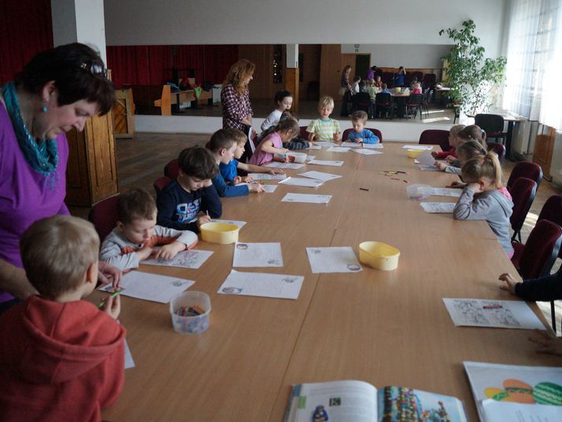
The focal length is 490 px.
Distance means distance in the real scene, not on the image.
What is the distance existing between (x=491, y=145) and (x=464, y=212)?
13.4ft

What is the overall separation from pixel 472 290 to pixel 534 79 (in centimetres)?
737

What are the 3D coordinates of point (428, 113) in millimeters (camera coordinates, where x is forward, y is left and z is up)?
(12316, -3687, 2429)

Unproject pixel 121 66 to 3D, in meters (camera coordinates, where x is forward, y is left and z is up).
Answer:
(12.10, 3.93, 3.57)

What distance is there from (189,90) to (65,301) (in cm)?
1298

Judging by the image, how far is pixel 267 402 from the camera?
1.24 meters

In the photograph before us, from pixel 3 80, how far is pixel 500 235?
766 cm

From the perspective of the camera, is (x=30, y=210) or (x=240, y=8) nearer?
(x=30, y=210)

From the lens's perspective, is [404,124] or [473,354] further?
[404,124]

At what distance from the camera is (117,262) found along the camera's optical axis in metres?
2.00

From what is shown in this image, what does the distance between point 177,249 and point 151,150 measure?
7.61 meters

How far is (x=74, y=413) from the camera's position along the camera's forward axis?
3.70 ft

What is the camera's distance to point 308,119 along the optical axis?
11083 mm

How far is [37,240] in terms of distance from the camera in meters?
1.18

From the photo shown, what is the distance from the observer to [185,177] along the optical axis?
274 cm

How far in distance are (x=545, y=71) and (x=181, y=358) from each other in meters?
7.79

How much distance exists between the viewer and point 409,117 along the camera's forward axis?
11.8 m

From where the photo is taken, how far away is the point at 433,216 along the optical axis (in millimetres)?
2897

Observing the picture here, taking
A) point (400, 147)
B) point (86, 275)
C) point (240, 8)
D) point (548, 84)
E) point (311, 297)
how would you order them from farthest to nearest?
point (240, 8)
point (548, 84)
point (400, 147)
point (311, 297)
point (86, 275)

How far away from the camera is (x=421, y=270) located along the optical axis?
6.84ft

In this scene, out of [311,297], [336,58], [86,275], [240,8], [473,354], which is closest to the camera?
[86,275]

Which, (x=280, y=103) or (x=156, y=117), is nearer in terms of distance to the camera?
(x=280, y=103)

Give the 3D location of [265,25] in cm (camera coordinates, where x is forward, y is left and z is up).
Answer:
(1030, 33, 388)
